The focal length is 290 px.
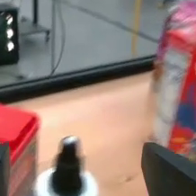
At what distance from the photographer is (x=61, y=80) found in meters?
0.391

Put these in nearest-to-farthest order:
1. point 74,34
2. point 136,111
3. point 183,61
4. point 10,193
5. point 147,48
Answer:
point 10,193, point 183,61, point 136,111, point 147,48, point 74,34

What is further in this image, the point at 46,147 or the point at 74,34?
the point at 74,34

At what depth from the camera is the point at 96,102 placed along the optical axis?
381 millimetres

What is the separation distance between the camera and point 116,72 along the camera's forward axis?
0.447 m

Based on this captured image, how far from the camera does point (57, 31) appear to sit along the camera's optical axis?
11.001 ft

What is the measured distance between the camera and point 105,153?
29.4 cm

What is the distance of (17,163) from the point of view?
0.554 ft

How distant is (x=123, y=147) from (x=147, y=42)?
3.055 meters

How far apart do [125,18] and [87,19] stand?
0.528 meters

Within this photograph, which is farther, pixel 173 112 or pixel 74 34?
pixel 74 34

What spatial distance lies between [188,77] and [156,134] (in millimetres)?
74

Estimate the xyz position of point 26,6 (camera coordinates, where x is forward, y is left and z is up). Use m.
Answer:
(3.753, 0.944, 1.205)

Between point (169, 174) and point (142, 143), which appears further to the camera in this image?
point (142, 143)

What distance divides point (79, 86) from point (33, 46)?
104.42 inches

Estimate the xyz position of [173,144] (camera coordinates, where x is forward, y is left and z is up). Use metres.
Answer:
(0.284, -0.068, -0.043)

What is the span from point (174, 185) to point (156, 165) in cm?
1.1

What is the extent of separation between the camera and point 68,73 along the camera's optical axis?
406 millimetres

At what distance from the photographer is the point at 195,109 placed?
27.1 centimetres

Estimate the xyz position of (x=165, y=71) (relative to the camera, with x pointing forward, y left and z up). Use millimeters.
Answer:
(281, -60, 24)

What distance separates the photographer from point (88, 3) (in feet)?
15.493

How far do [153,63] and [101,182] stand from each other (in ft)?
0.889

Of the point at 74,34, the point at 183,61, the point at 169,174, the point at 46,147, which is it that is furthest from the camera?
the point at 74,34
